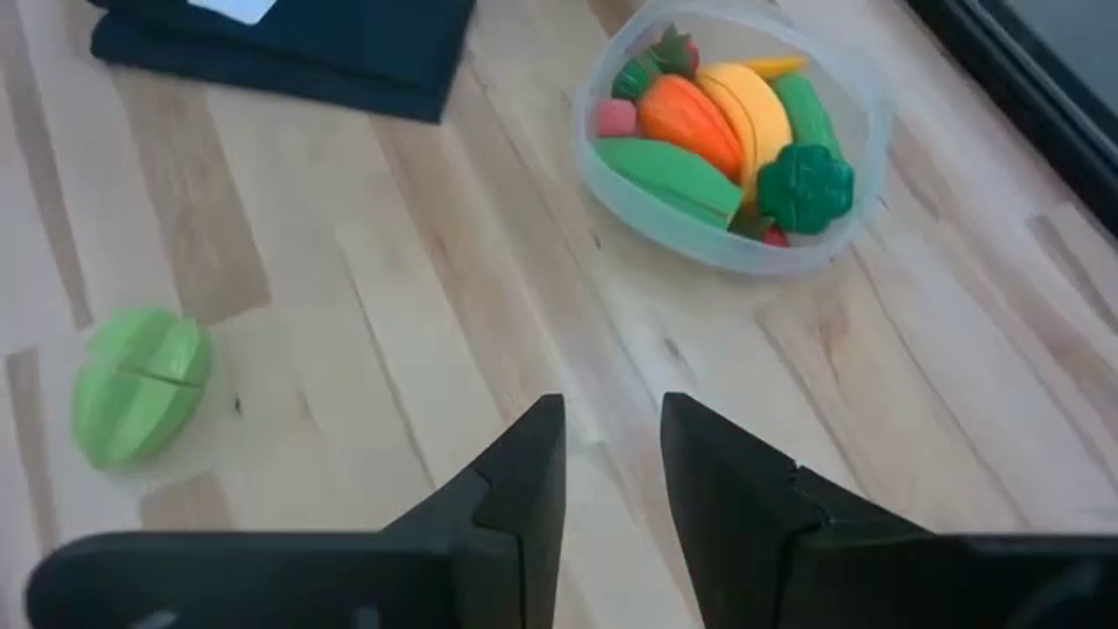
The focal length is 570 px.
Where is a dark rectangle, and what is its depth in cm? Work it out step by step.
Location: (299, 44)
Endpoints: (107, 62), (458, 62)
Size in the image = 458 - 107 = 351 px
Real size ≈ 22.2 cm
Depth = focal length · real size / size in the image = 570 · 22.2 / 351 = 36.1 cm
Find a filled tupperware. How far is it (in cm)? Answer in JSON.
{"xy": [734, 137], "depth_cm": 33.1}
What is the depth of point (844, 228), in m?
0.293
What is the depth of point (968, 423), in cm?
31.6
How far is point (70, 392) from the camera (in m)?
0.290
